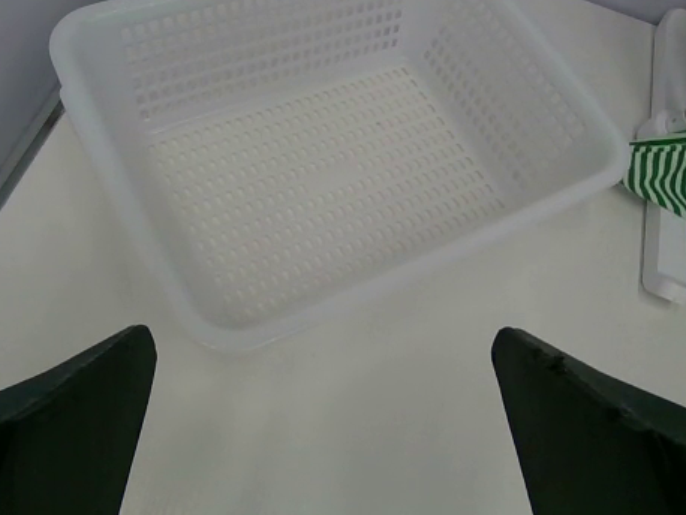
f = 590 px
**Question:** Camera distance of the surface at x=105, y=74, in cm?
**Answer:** Looks like 40.7 cm.

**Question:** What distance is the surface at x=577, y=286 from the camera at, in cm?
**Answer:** That's 48.9 cm.

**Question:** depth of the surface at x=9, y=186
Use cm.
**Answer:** The surface at x=9, y=186 sits about 44.9 cm away.

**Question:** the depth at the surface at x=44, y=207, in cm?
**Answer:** I'd say 43.1 cm.

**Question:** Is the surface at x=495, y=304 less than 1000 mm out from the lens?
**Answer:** yes

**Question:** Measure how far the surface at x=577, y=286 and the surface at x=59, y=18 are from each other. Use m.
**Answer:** Around 0.499 m, point to point.

